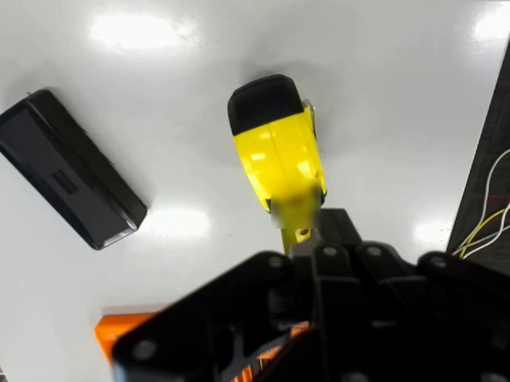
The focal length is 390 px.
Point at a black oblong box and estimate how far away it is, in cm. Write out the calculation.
Pixel: (67, 170)
Opposite edges: (12, 106), (121, 238)
Apparent span = sqrt((121 - 12)^2 + (238 - 106)^2) = 171 px
True span ≈ 11.8 cm
Distance from the camera = focal length * true span / apparent span = 390 * 11.8 / 171 = 26.9 cm
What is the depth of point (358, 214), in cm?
32.7
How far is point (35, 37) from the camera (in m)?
0.26
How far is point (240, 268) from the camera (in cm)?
11.7
